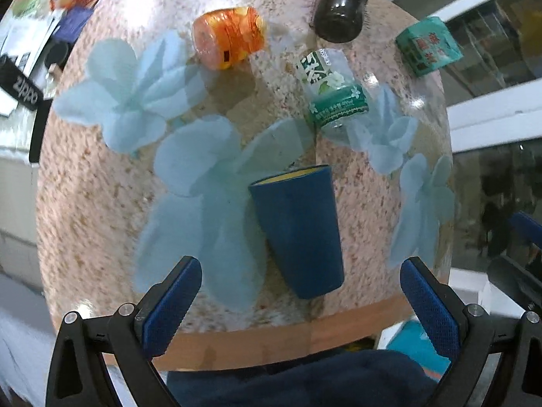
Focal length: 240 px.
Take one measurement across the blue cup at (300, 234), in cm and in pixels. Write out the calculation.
Physical span ~ 6.3 cm
Edge pixels: (269, 243), (337, 225)
Span in pixels = sqrt((337 - 269)**2 + (243 - 225)**2) = 70 px
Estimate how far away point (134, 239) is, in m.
0.18
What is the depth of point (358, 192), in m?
0.30
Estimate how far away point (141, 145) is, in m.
0.19
